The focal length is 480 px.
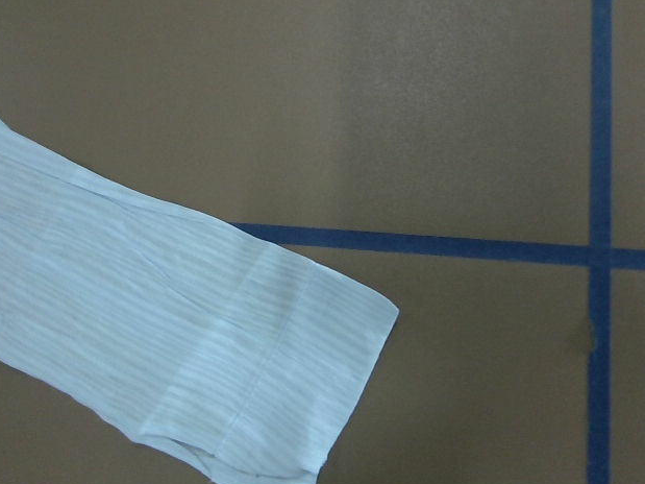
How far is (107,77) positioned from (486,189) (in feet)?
0.742

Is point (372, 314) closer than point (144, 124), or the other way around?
point (372, 314)

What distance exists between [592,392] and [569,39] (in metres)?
0.179

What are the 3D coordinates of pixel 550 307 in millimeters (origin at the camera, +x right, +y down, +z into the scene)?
(110, 32, 234)

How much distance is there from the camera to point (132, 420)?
250 millimetres

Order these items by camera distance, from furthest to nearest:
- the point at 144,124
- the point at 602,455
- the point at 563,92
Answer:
1. the point at 144,124
2. the point at 563,92
3. the point at 602,455

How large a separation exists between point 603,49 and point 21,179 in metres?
0.328

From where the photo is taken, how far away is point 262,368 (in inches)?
9.68

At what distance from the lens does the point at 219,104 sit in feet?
0.896

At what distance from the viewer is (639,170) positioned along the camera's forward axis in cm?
23.7

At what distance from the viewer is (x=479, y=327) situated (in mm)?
237

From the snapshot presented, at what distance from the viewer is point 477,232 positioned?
244 mm

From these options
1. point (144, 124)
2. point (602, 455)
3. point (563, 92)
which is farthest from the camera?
point (144, 124)

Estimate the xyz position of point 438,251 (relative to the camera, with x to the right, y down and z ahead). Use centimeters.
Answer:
(5.9, 0.5, 24.5)

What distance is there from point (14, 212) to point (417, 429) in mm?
251

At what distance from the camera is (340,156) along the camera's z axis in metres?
0.259

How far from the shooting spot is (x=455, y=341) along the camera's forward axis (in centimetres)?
23.8

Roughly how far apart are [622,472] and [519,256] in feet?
0.351

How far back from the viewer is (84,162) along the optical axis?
0.280 meters

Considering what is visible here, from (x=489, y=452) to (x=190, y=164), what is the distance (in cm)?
21.3

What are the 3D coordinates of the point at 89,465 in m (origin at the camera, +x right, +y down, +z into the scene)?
(-0.123, 0.118, 0.254)

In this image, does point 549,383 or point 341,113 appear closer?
point 549,383
